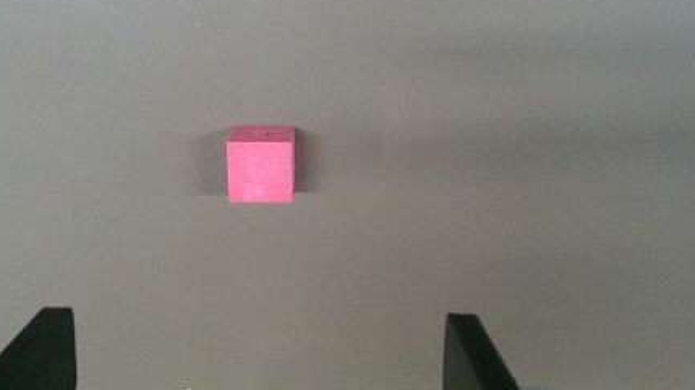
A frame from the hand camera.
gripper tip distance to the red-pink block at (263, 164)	16.2 in
